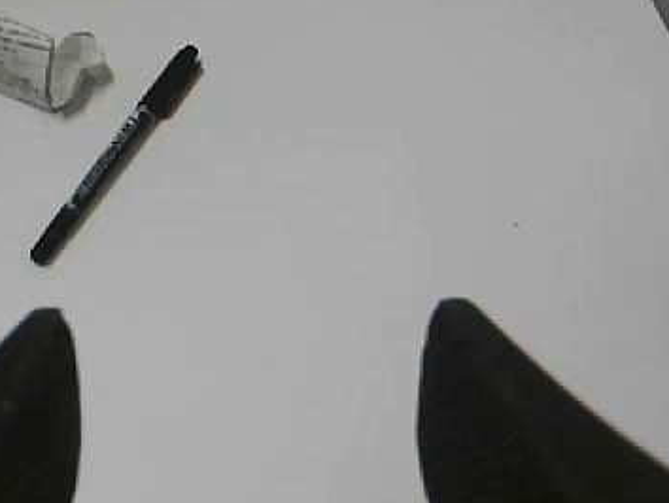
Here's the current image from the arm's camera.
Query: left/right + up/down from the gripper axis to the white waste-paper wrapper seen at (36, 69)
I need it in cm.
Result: left 9.5, down 5.5
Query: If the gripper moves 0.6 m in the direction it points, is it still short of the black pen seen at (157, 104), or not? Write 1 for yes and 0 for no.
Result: 0
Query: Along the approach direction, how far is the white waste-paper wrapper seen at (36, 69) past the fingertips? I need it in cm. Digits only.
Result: 31.3
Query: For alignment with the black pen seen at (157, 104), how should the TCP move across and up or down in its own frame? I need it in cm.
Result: left 4.0, down 7.3
